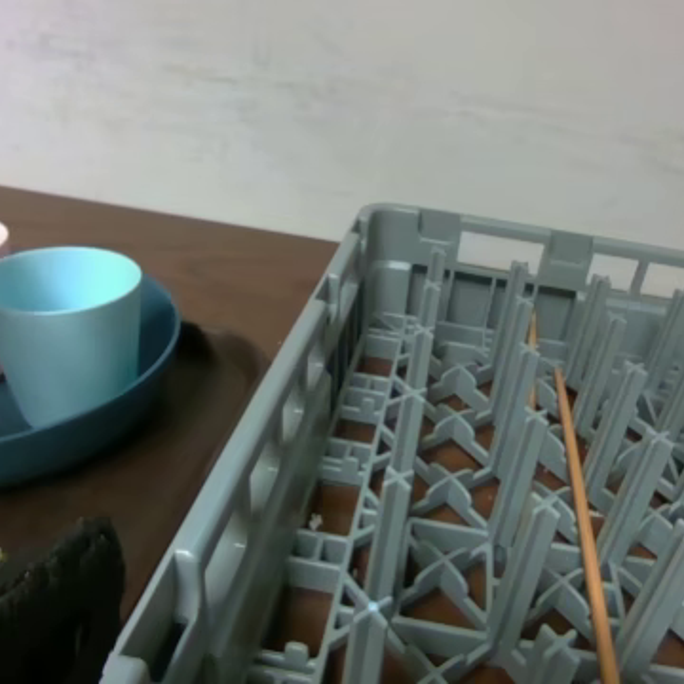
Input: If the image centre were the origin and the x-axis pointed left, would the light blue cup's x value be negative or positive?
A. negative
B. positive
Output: B
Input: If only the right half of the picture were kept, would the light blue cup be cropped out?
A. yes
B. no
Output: A
